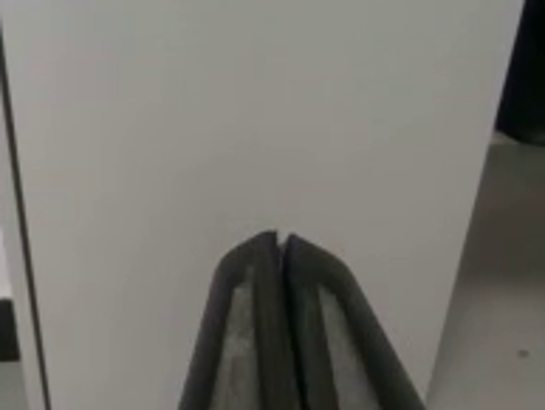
Which of these is closer to the viewer: the surface at [151, 326] or the surface at [498, 315]?
the surface at [151, 326]

Depth reading at the surface at [204, 145]? Answer in mm.
about 447 mm

I'm trying to tell which is farther from the camera, the surface at [108, 52] or the surface at [399, 219].
the surface at [399, 219]

If I'm looking through this camera, how far away is the surface at [77, 171]? Answer in mm.
about 436 mm

So how far away from us is the surface at [117, 236] in this picture? Answer in mm.
about 464 mm

How far do you reckon the surface at [77, 171] is from the surface at [117, 236]? Answer in mm.
about 44 mm

what's the real distance the surface at [399, 219] to the surface at [204, 145]
Answer in mm.
about 120 mm

